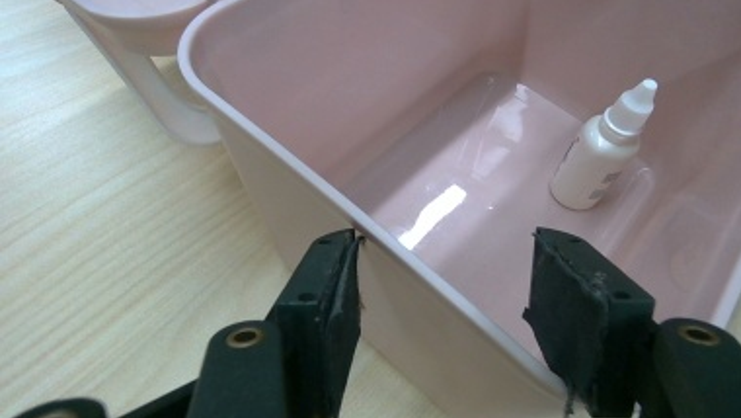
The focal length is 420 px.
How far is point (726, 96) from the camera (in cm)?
21.6
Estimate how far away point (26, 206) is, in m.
0.226
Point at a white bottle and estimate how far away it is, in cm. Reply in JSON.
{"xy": [603, 147], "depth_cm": 21.3}
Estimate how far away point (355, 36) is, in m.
0.187
